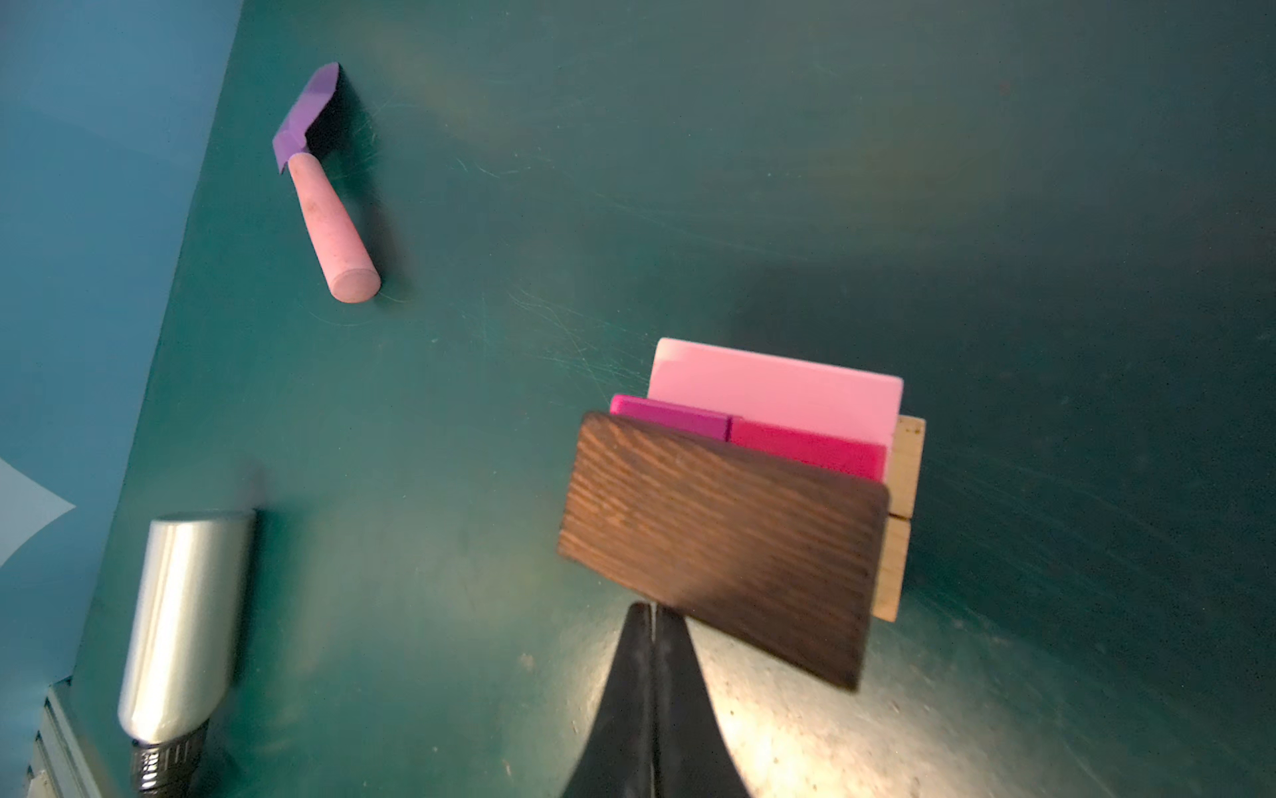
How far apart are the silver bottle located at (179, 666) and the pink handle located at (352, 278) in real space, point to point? 22.6 cm
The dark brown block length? 5.8 cm
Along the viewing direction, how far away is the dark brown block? 8.0 cm
